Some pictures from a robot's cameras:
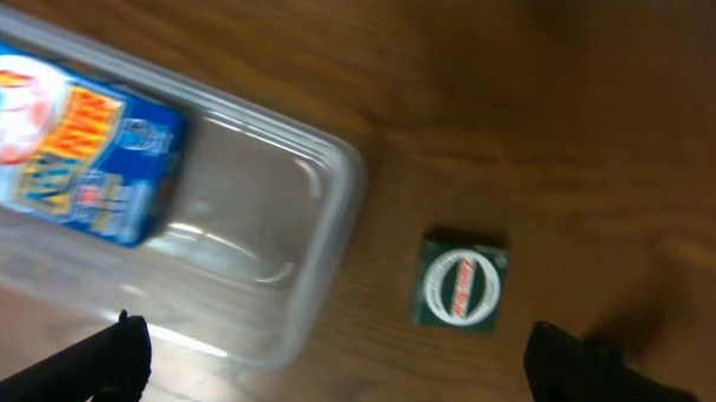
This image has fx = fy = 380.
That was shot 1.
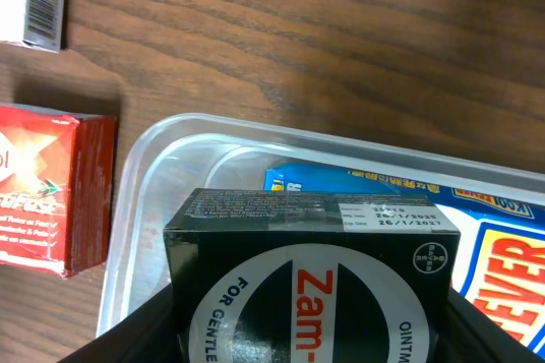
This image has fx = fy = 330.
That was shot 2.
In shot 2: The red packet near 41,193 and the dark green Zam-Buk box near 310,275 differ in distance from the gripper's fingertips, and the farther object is the red packet.
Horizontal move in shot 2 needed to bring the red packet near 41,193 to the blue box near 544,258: right.
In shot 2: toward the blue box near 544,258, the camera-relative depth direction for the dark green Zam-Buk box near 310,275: farther
